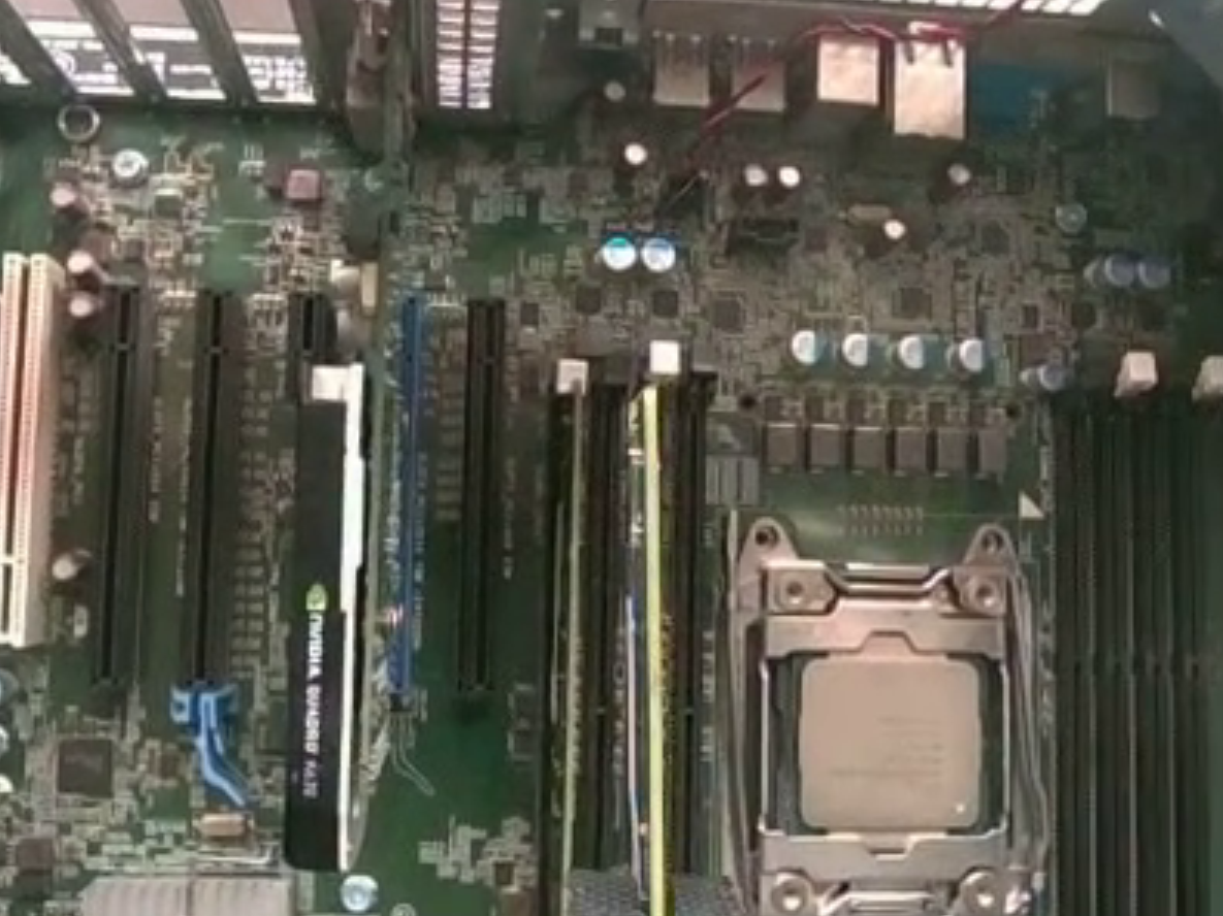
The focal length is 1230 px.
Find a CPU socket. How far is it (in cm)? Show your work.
Pixel: (880, 728)
Endpoints: (722, 739), (1038, 739)
Span in the image = 1038 - 722 = 316 px
True span: about 7.5 cm
Distance from the camera = focal length * true span / span in the image = 1230 * 7.5 / 316 = 29.2 cm
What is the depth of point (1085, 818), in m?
0.292
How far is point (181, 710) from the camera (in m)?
0.265
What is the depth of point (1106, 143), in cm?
30.7
